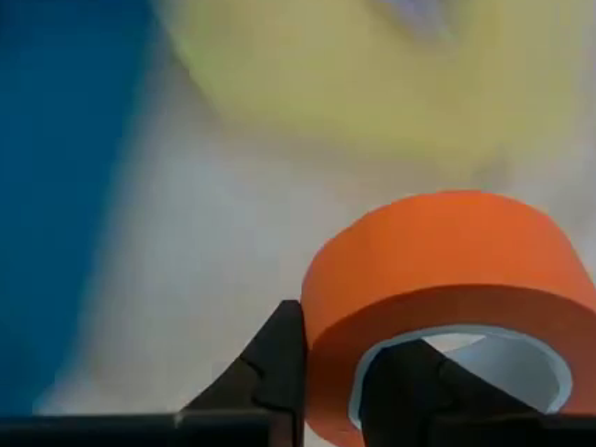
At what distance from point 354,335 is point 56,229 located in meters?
0.203

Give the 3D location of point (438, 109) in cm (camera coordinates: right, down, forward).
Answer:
(8.1, -6.5, 26.7)

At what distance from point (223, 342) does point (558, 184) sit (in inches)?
8.48

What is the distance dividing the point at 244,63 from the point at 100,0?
8.3 cm

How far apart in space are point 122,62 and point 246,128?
0.241ft

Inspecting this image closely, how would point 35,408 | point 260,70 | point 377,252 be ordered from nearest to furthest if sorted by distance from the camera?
point 377,252
point 35,408
point 260,70

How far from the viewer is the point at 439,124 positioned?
0.266 meters

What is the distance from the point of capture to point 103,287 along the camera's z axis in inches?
8.87

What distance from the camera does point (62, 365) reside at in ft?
0.714

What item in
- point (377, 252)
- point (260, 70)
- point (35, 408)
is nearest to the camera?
point (377, 252)

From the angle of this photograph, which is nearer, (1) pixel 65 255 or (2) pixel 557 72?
(1) pixel 65 255

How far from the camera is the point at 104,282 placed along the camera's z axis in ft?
0.741

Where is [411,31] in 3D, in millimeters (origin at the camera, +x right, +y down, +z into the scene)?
(66, -112, 270)

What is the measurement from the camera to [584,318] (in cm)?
6.8

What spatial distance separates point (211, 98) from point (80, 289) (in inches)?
4.75

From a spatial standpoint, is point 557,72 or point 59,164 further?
point 557,72

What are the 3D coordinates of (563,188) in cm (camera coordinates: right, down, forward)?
(15.7, -2.1, 27.5)

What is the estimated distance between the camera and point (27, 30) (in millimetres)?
233

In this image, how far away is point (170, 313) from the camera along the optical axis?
9.05 inches

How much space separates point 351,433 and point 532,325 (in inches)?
1.67

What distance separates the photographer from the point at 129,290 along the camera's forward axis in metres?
0.228

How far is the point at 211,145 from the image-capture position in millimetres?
244

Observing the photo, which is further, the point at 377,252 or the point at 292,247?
the point at 292,247
